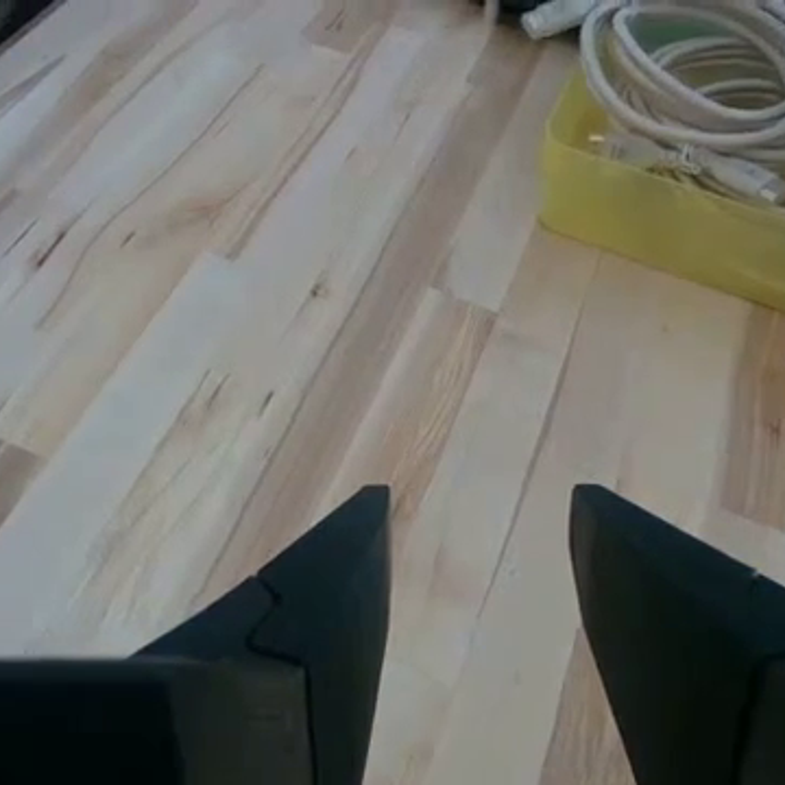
What advance is still needed to bring the fingertips level with the yellow tray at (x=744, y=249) (inches)?
=> 12.4 in.
left/right distance from the fingertips to the yellow tray
In inches, please.
=> 6.9 in right.
